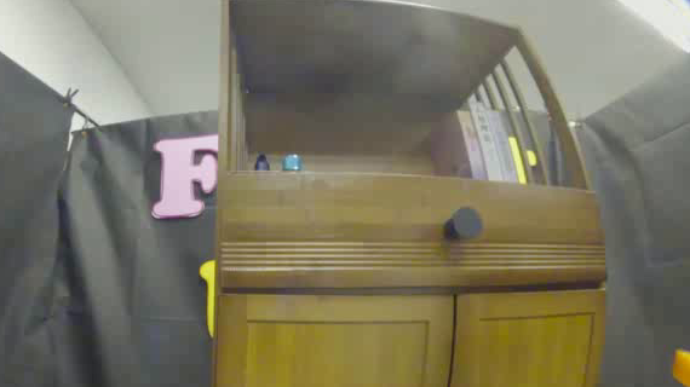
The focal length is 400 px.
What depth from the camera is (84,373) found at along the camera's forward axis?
0.890 meters

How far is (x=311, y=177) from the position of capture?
0.447 m

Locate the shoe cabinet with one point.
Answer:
[392, 330]

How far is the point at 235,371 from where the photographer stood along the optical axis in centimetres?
34.5

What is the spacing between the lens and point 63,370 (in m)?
0.862
